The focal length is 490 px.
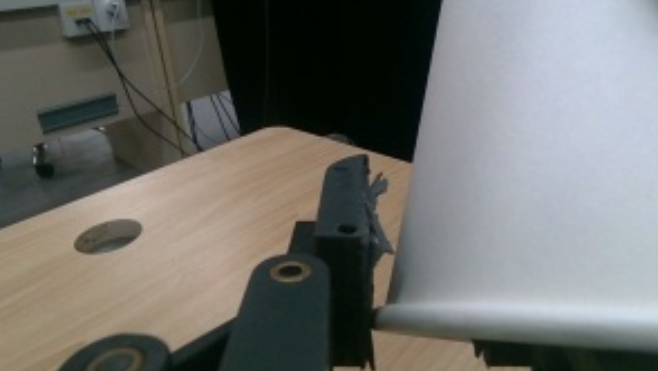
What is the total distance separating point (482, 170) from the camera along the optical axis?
7.4cm

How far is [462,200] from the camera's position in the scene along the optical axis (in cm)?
7.6

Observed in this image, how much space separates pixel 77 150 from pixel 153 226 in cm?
196.0

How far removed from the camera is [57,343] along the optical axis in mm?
297

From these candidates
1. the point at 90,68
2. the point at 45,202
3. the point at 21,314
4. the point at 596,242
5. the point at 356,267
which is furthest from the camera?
the point at 45,202

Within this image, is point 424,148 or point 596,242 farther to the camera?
point 424,148

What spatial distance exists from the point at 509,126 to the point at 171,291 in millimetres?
301

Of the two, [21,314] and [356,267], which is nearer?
[356,267]

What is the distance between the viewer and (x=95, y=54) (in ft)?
4.592

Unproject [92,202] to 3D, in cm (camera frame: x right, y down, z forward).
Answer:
(-21.2, 1.5, 45.1)

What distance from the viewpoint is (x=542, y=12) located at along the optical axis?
72 millimetres

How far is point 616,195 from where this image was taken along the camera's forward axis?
0.060 meters

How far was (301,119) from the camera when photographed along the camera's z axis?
1.533m

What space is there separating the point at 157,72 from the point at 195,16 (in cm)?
21.7

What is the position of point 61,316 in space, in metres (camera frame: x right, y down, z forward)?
(-0.168, 0.082, 0.317)

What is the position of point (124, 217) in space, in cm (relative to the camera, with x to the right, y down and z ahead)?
(-17.3, 2.7, 42.3)

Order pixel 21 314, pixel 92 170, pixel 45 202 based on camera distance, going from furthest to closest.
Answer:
pixel 92 170 → pixel 45 202 → pixel 21 314

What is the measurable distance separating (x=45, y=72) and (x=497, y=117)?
1.511 m

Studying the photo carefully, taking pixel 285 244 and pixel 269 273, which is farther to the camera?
pixel 285 244

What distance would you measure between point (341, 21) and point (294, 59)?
0.583 feet

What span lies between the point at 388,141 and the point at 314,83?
0.954 feet

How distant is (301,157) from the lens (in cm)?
51.2

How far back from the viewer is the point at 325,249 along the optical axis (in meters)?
0.084
